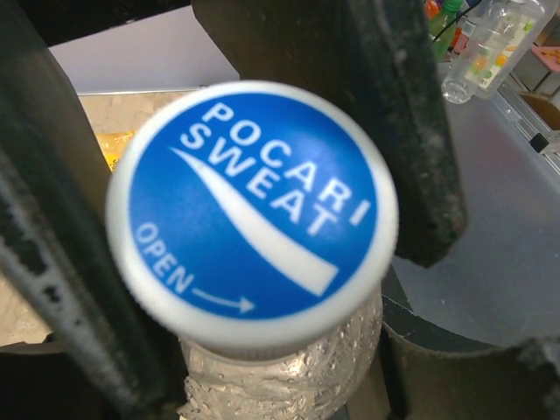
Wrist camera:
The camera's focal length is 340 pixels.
(1) For this image, is point (x=190, y=76) less than 400 mm away from the camera?
Solution: No
(2) Please tell me the depth of point (x=527, y=18) as seen from the camera. Tell me briefly.
Solution: 583 mm from the camera.
(3) How far away does point (x=504, y=158) sit from the point where this was shot? Tell me briefly.
Solution: Its depth is about 620 mm.
(4) Now determine: point (x=409, y=268) or point (x=544, y=42), which is farther from the camera? Tell me briefly.
Solution: The farther one is point (x=544, y=42).
(5) Is point (x=87, y=88) or point (x=513, y=253) the nearer one? Tell me briefly.
Solution: Point (x=513, y=253) is closest.
(6) Straight-line distance, point (x=527, y=18) to point (x=513, y=253)? Tell me briefly.
Solution: approx 412 mm
